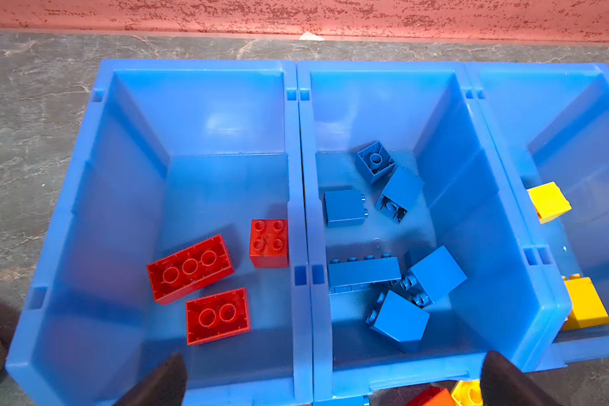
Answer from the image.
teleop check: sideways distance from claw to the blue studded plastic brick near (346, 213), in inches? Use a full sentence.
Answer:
The TCP must translate sideways to align with the blue studded plastic brick near (346, 213), by 0.5 inches right.
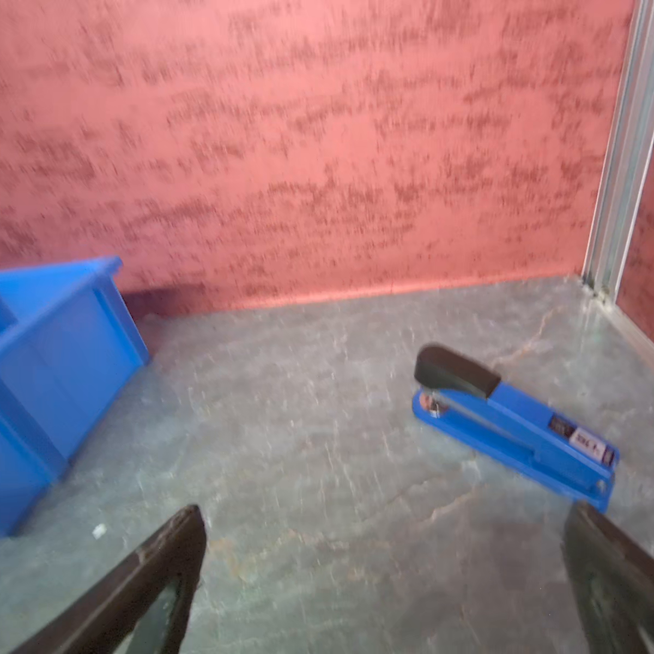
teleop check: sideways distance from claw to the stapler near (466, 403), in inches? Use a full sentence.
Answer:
The TCP must translate sideways to align with the stapler near (466, 403), by 2.5 inches right.
